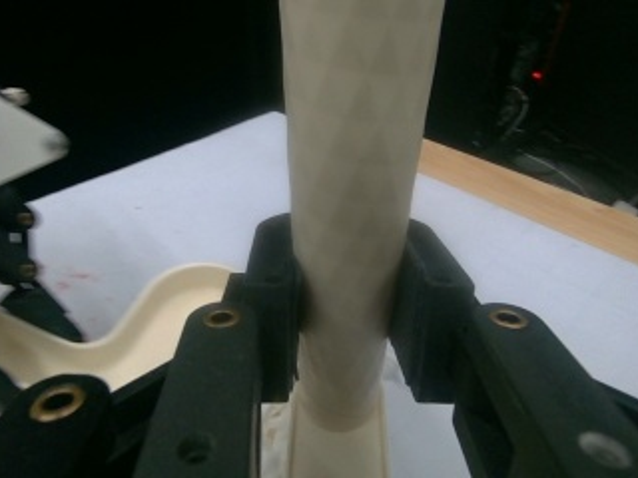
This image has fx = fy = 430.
Q: How far off is the spot at pixel (633, 369) from the upright brush handle seen at (351, 200)? Report lengths in inches.
A: 9.2
Q: Can you tell me which is farther away, the spot at pixel (202, 70) or the upright brush handle seen at (351, 200)?
A: spot at pixel (202, 70)
Q: How far away from the viewer does the spot at pixel (629, 154) sit? Report lengths in inches.
A: 59.2
Q: Quick one: depth of the spot at pixel (491, 180)? Report lengths in inches.
A: 16.5
